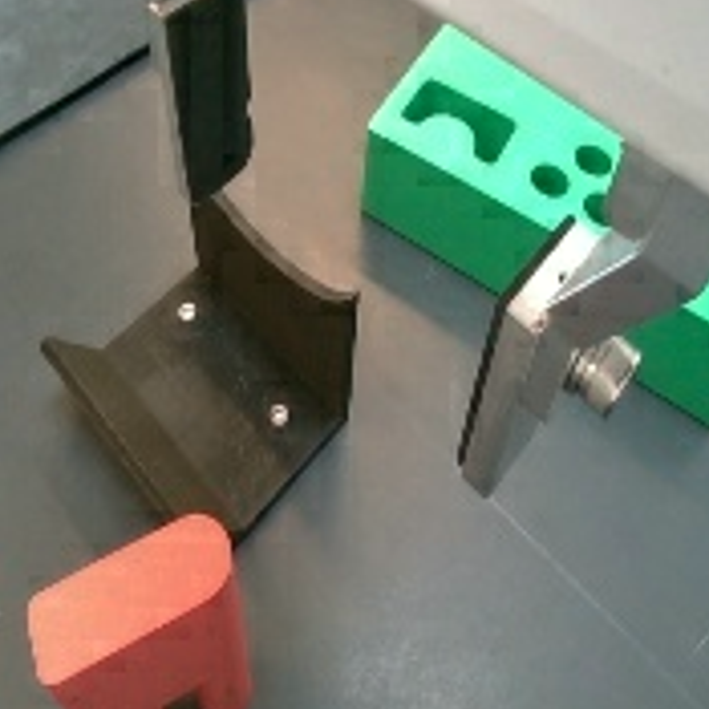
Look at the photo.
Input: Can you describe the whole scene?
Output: A dark angled bracket with two screws in its base sits on a smooth grey surface, with a rounded red piece in front of it. Behind and to the right is a green block with round holes and a shaped slot in its top. Two gripper fingers reach in from the top and right, and the right one has a metal knob near it.
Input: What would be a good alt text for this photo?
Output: A dark bracket, a red block and a green block with cutouts sit on a grey surface near gripper fingers.
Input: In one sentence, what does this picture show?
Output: It shows a gripper's view of a grey work surface holding a dark bracket, a rounded red piece and a green block with holes in it.
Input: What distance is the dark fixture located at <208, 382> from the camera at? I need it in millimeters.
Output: 340 millimetres
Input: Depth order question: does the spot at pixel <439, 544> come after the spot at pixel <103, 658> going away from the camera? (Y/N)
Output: Y
